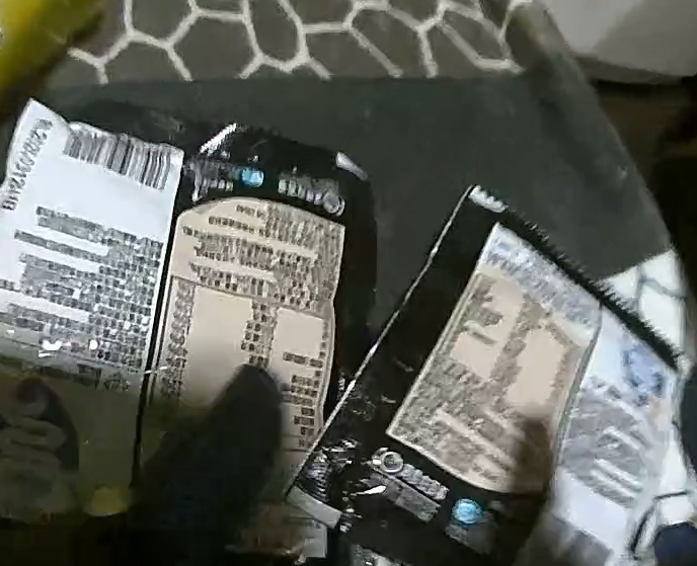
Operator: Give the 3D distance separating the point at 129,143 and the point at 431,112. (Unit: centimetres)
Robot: Around 11.4cm.
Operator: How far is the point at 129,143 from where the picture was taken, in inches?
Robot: Estimated at 5.7in.
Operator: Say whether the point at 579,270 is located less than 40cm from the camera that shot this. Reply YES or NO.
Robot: YES
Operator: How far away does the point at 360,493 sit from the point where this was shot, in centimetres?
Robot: 14.3cm.
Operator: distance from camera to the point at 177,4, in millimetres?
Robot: It's roughly 191mm from the lens.
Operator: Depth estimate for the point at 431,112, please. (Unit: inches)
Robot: Somewhere near 8.6in.
